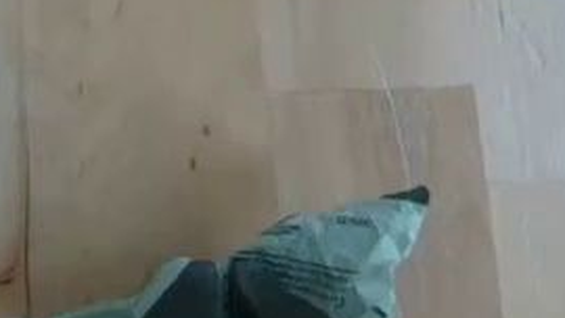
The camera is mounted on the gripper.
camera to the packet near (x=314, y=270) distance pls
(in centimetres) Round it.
11

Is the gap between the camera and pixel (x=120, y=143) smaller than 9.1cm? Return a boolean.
false

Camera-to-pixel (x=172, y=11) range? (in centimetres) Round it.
13

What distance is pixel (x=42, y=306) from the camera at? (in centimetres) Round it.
11

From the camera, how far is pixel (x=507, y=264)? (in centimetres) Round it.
14

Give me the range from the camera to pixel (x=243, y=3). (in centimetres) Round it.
13

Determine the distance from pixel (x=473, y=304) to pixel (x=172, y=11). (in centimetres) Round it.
8

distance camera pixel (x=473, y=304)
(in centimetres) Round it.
14

